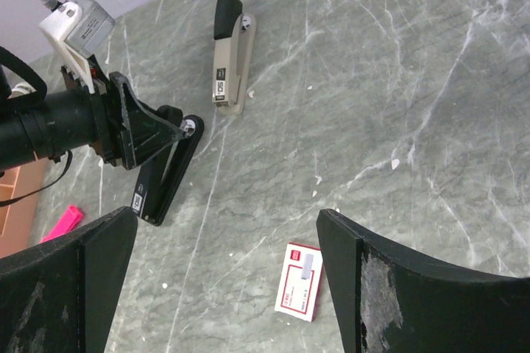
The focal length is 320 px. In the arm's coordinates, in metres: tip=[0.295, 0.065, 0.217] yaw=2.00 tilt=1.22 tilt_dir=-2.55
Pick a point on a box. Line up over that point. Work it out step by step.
Box: pixel (300, 276)
Spot straight below the gripper: (317, 250)
Offset right in the picture ~ -0.017 m
Offset up in the picture ~ -0.025 m
Picture right, in the arm's axes = (cos(yaw), sin(yaw)) = (cos(2.00), sin(2.00)) = (-0.416, 0.909)
Picture up, in the arm's axes = (-sin(yaw), cos(yaw)) = (-0.909, -0.416)
Move = offset right * picture right + offset up * picture up = -0.017 * (-0.416, 0.909) + (-0.025) * (-0.909, -0.416) = (0.030, -0.005) m
Goal = tip + move = (0.295, 0.065) + (0.030, -0.005) = (0.325, 0.060) m
Distance to move = sqrt(0.030**2 + (-0.005)**2) = 0.030 m
Lined up before the move (within 0.02 m)? 0.030 >= 0.02, so no
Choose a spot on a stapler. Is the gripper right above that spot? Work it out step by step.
Stapler: pixel (235, 23)
Spot straight below the gripper: (317, 250)
Offset right in the picture ~ -0.071 m
Offset up in the picture ~ 0.275 m
Picture right, in the arm's axes = (cos(yaw), sin(yaw)) = (cos(2.00), sin(2.00)) = (-0.416, 0.909)
Picture up, in the arm's axes = (-sin(yaw), cos(yaw)) = (-0.909, -0.416)
Move = offset right * picture right + offset up * picture up = -0.071 * (-0.416, 0.909) + 0.275 * (-0.909, -0.416) = (-0.220, -0.179) m
Goal = tip + move = (0.295, 0.065) + (-0.220, -0.179) = (0.075, -0.114) m
Distance to move = sqrt((-0.220)**2 + (-0.179)**2) = 0.284 m
Lined up (within 0.02 m)? 0.284 >= 0.02, so no
